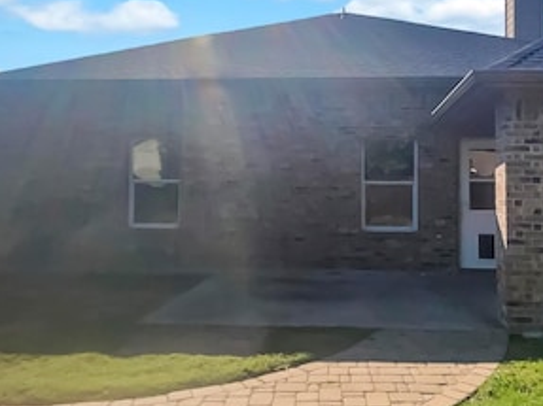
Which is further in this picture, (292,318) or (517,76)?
(292,318)

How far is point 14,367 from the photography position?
5.54 meters

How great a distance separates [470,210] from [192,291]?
499 centimetres

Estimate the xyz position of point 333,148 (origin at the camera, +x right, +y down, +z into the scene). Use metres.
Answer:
(1.18, -1.02, 10.50)

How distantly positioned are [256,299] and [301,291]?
32.1 inches

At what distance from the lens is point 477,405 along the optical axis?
415 centimetres

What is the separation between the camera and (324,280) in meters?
9.56

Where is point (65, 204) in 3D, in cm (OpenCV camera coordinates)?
(-399, 0, 1180)

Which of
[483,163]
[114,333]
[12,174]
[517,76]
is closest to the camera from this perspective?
[517,76]

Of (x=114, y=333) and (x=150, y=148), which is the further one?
(x=150, y=148)

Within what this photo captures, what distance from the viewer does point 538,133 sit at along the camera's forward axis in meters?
5.88

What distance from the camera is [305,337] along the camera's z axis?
6.19m

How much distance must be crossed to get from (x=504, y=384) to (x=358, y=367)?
1.26 metres

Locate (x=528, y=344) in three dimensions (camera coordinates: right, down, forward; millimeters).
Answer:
(2542, 1389, 5548)

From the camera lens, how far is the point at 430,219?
10111 millimetres

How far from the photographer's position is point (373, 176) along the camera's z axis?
34.3ft

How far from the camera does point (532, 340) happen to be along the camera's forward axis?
5.67 meters

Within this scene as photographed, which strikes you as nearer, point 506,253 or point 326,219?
point 506,253

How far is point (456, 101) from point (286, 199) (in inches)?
176

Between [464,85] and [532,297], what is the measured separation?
2382 millimetres

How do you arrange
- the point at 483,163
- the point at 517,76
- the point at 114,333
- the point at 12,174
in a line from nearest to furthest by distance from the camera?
the point at 517,76
the point at 114,333
the point at 483,163
the point at 12,174

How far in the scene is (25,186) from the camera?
12045 mm

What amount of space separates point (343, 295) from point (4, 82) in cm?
805
